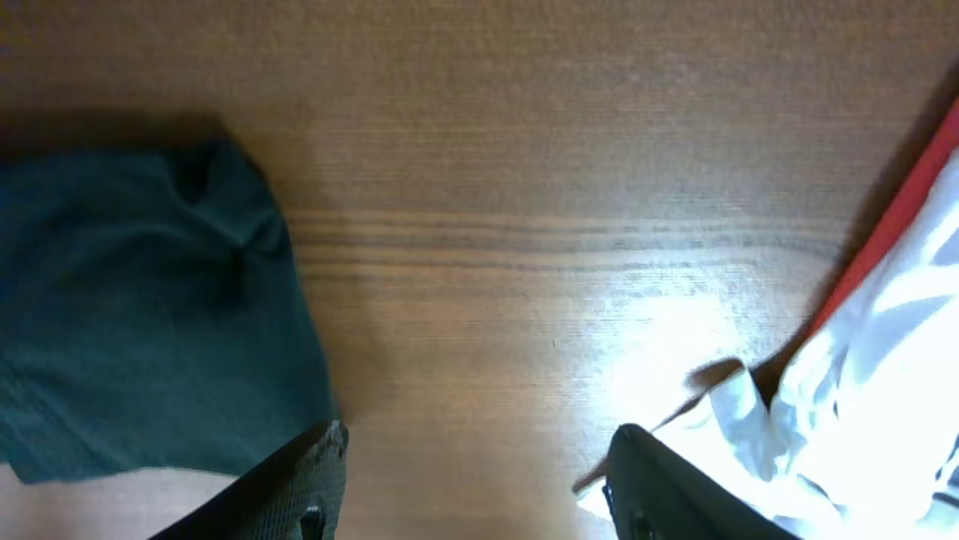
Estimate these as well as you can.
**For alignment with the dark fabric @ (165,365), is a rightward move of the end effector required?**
No

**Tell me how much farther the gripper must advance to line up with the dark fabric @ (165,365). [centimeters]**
12.9

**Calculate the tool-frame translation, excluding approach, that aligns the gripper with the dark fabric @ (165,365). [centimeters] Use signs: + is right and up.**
[-15.8, -7.5]

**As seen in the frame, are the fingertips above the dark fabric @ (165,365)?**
No

